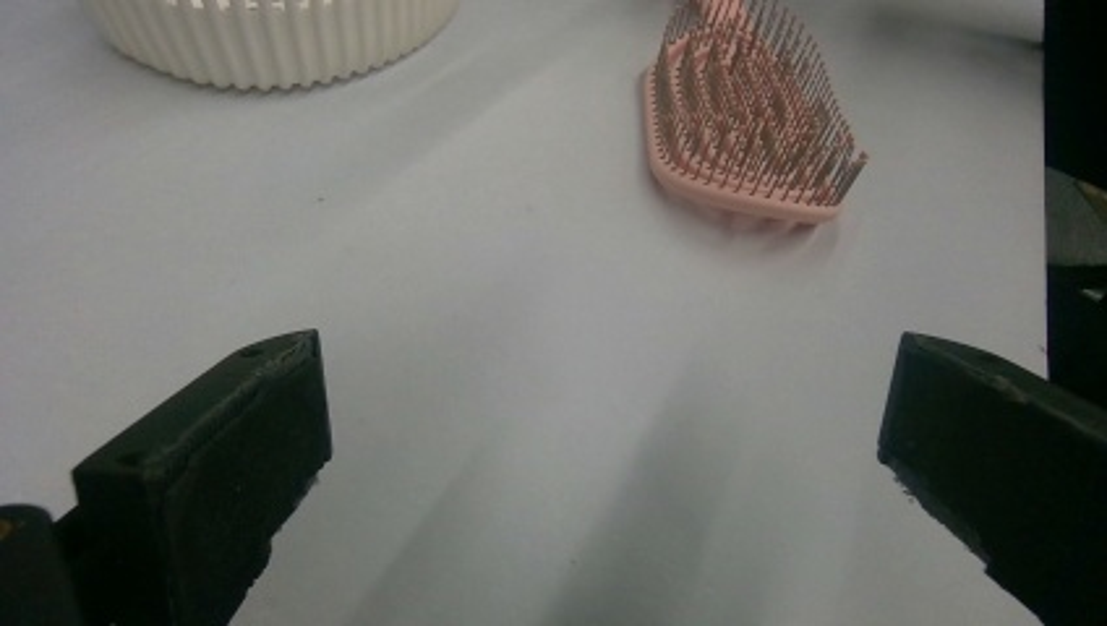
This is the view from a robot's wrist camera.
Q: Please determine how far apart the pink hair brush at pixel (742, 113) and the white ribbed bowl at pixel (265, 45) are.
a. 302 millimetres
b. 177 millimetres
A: b.
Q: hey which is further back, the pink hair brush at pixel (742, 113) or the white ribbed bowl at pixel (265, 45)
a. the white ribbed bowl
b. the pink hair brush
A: b.
